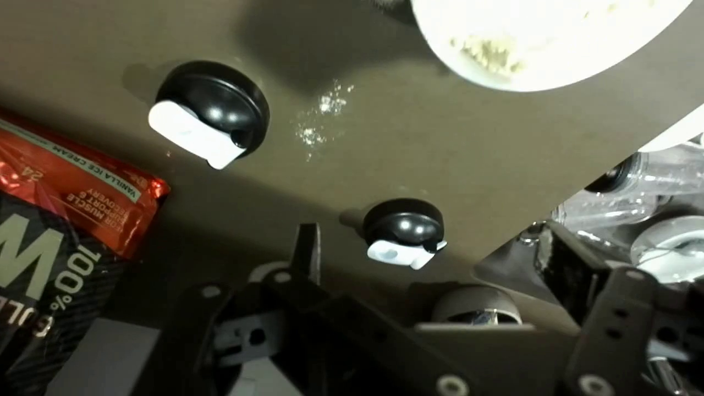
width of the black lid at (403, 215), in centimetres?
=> 10.0 centimetres.
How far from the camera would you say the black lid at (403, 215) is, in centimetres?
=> 44.0 centimetres.
